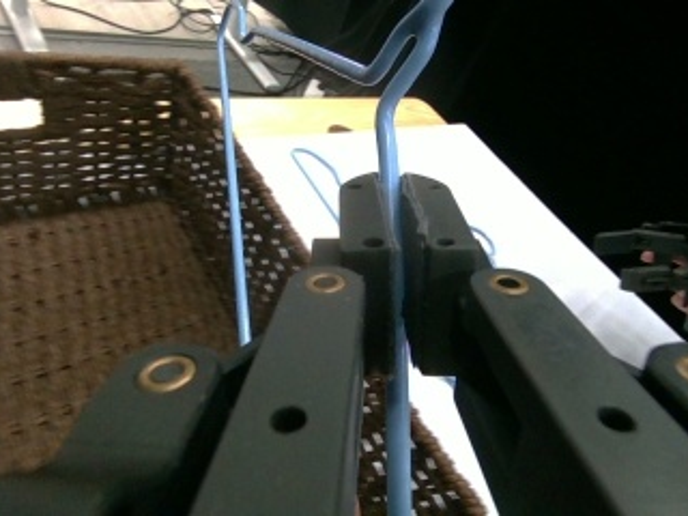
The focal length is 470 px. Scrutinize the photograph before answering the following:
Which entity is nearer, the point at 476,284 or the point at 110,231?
the point at 476,284

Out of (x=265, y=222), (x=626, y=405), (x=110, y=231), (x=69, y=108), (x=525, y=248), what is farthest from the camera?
(x=525, y=248)

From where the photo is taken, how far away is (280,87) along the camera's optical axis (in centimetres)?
206.5

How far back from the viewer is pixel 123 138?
35.6 cm

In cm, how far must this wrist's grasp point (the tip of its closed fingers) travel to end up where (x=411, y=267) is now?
1.5

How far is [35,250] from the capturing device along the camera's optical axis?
0.327 m

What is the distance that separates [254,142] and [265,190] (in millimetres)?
247

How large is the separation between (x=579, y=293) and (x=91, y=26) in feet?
5.726

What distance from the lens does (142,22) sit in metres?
1.693

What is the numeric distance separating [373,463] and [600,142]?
0.984m

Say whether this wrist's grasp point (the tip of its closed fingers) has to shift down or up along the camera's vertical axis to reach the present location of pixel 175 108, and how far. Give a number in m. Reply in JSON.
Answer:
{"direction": "up", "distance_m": 0.109}

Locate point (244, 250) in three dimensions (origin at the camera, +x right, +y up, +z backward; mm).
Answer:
(-67, 5, -318)

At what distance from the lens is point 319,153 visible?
54.8 cm

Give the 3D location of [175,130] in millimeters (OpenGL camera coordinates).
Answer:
(-130, 99, -366)

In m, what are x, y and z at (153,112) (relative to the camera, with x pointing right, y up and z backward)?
(-0.143, 0.109, -0.355)

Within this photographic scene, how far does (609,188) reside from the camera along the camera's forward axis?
98.4cm

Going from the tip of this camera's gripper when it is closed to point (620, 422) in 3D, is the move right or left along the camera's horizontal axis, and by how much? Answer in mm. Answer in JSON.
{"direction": "right", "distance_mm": 23}

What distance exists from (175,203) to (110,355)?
14.3 cm

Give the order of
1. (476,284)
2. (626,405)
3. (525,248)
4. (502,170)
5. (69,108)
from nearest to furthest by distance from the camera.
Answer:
(626,405), (476,284), (69,108), (525,248), (502,170)

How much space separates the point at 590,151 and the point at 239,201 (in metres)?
0.951

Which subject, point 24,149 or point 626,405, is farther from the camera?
point 24,149

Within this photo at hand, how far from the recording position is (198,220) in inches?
14.41

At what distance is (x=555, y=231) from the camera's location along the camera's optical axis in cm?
66.3

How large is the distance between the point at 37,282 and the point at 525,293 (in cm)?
33.1

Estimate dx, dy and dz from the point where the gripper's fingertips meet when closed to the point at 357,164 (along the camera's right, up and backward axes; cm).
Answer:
(0.8, 10.9, -46.2)

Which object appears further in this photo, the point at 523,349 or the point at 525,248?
the point at 525,248

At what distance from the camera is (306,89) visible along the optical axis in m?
2.126
